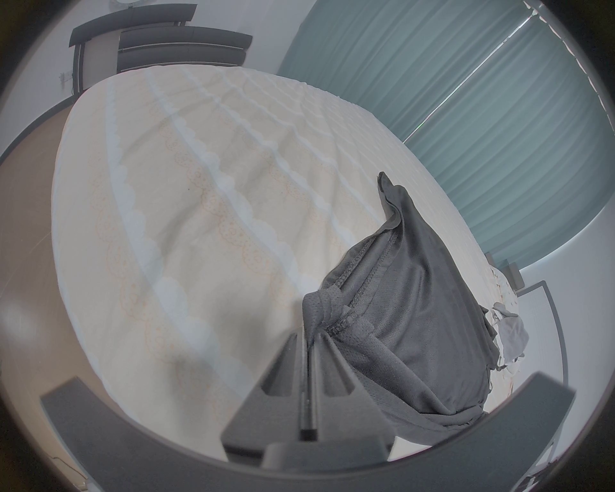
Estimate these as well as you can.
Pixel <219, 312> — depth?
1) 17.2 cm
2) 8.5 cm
2
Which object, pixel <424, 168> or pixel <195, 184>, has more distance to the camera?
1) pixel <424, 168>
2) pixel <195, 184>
1
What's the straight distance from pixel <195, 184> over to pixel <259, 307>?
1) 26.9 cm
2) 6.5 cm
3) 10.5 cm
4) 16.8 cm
3
